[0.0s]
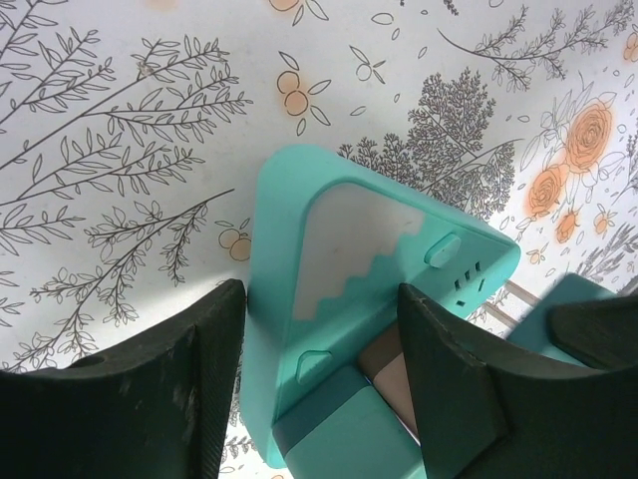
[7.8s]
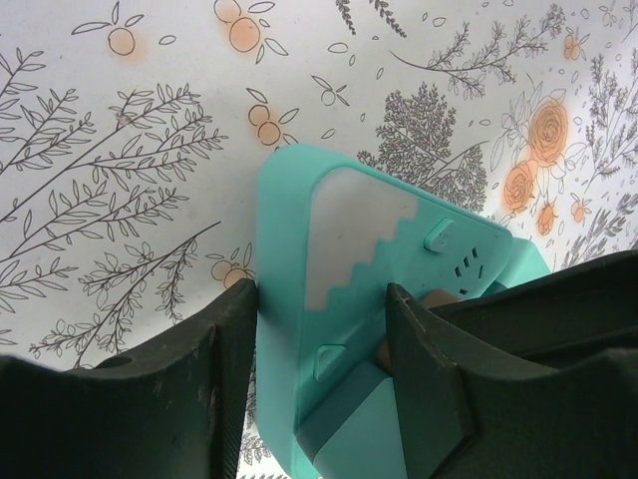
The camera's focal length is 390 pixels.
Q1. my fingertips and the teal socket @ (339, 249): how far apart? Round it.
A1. About 0.03 m.

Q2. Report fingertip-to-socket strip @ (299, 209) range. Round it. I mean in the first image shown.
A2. About 0.05 m.

